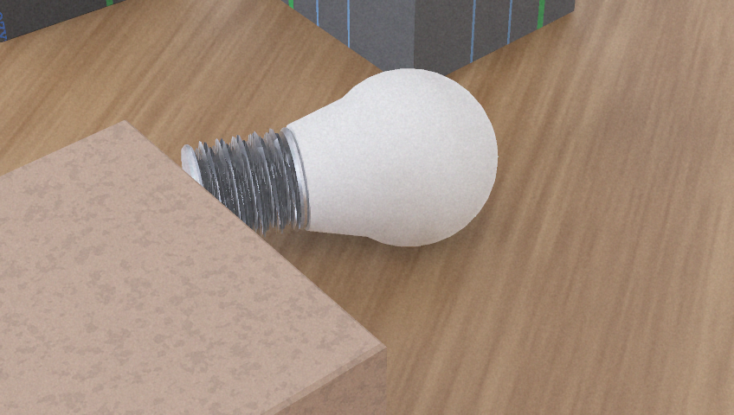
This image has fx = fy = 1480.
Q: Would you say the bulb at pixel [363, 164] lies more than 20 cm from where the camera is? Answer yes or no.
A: yes
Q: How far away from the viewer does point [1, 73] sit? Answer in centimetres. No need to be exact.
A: approximately 43 cm
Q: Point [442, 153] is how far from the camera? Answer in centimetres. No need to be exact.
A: approximately 34 cm
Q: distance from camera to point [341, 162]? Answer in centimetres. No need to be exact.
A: approximately 34 cm
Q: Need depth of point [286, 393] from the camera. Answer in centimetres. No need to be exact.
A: approximately 24 cm
